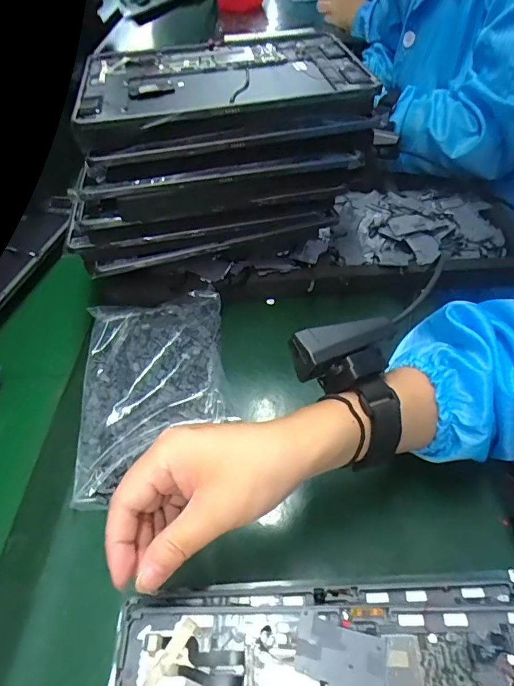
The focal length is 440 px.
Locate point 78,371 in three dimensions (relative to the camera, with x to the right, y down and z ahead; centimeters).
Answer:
(-17.9, 2.9, 44.1)

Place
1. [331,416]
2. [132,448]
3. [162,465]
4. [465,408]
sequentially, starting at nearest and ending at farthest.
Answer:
[162,465]
[331,416]
[465,408]
[132,448]

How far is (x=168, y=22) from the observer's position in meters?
1.249

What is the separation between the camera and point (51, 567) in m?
0.336

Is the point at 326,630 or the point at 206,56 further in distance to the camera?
the point at 206,56

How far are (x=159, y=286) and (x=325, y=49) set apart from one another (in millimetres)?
295

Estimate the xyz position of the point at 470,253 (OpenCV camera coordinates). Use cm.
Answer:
(24.7, -10.4, 50.8)

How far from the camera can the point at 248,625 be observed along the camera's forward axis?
0.254m

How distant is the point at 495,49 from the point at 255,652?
0.608 m

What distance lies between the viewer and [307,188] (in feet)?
1.318

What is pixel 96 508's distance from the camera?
35.2 centimetres

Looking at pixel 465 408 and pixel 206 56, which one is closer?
pixel 465 408

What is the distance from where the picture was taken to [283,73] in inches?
16.01

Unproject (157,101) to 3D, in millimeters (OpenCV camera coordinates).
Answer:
(-86, -208, 377)

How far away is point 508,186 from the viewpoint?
68.8 centimetres

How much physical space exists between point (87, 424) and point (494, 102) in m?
0.552

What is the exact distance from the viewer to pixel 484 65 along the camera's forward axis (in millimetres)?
509

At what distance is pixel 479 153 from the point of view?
0.522m

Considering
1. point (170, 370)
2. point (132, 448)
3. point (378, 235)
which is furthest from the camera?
point (378, 235)

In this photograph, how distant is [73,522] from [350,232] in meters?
0.412

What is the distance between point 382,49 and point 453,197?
1.346 ft

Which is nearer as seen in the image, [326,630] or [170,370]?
[326,630]

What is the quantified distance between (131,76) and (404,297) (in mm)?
356
